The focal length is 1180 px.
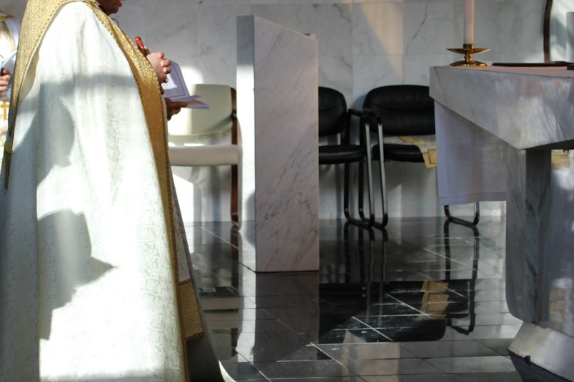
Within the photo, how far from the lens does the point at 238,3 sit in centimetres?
918

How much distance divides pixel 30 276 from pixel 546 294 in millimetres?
1887

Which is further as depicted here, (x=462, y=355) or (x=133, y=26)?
(x=133, y=26)

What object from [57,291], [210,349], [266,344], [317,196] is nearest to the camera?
[57,291]

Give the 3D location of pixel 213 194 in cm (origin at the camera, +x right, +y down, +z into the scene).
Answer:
(-58, 3, 921)

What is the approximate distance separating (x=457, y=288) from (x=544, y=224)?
1.83m

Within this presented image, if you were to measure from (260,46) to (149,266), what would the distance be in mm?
3107

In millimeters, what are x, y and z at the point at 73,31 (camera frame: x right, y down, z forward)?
(-634, -474, 3446)

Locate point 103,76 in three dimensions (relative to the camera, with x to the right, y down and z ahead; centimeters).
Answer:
(-54, -34, 346)

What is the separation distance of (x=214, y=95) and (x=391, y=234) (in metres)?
1.74

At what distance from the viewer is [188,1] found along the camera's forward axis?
29.8 feet

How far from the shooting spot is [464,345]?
477 centimetres

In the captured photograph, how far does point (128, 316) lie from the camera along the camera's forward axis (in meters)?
3.43

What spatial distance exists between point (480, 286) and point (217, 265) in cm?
157

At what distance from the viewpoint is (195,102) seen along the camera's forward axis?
5029mm

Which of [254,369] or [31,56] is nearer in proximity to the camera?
[31,56]

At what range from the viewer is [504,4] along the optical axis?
9.64m

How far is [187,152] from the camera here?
8107mm

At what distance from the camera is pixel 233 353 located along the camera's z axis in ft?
15.0

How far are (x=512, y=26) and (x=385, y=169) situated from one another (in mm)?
1772

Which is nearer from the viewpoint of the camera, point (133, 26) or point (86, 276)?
point (86, 276)

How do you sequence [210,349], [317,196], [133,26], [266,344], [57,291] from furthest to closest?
[133,26] > [317,196] > [266,344] > [210,349] > [57,291]

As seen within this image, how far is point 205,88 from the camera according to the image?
8965mm
